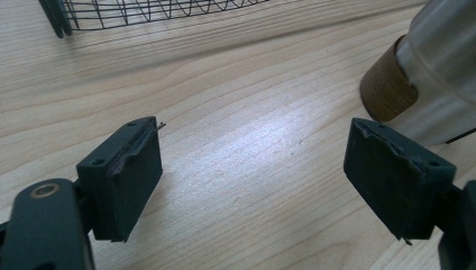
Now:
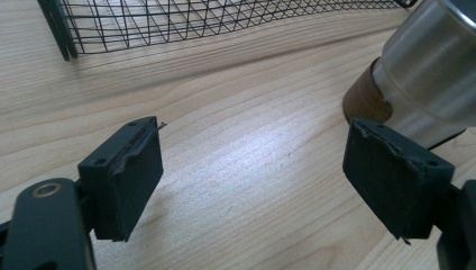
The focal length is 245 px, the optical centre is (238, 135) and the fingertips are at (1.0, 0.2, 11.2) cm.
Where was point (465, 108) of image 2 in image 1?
out of view
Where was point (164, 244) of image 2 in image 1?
[164, 237]
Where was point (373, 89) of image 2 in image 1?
[396, 70]
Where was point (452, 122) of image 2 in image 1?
out of view
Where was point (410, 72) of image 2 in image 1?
[443, 50]
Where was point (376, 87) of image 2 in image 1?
[400, 68]
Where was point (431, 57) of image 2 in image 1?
[471, 31]
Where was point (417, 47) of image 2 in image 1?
[454, 20]
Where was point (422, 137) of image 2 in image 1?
[450, 125]
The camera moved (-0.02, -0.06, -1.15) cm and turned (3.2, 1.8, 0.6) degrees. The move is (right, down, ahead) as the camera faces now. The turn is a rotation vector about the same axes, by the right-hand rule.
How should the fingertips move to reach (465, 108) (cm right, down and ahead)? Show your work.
Match in image 1: out of view, so can't triangulate
Estimated depth ≈ 11.8 cm
Right of the camera ≈ 11.1 cm
Down from the camera ≈ -1.3 cm
Offset = (right, down, depth) − fingertips = (11.1, -1.3, 11.8) − (1.0, 0.2, 11.2) = (10.1, -1.5, 0.6) cm
Is that point where the fingertips would close? no
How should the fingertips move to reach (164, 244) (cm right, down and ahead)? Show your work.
Match in image 1: (164, 237)
Lens distortion: small
With the camera's turn undone = (164, 237) rotated by (-3.2, -1.8, -0.6) degrees = (155, 255)
Shift in y = 255 − 244 = 11 px
Pixels from centre = 255 − 135 = 120 px
Depth = (focal length × move down − pixels from centre × move ahead) / shift = (245 × (-0.06) − 120 × (-1.15)) / 11 = (-14.7 − (-138)) / 11 = 123.3 / 11 = 11.2 cm
Right of the camera = (x − centre x) × depth / focal length = (164 − 238) × 11.2 / 245 = -3.4 cm
Down from the camera = (y − centre y) × depth / focal length = (244 − 135) × 11.2 / 245 = 5.0 cm
Offset = (right, down, depth) − fingertips = (-3.4, 5.0, 11.2) − (1.0, 0.2, 11.2) = (-4.4, 4.8, 0.0) cm
Is that point where the fingertips would close? no
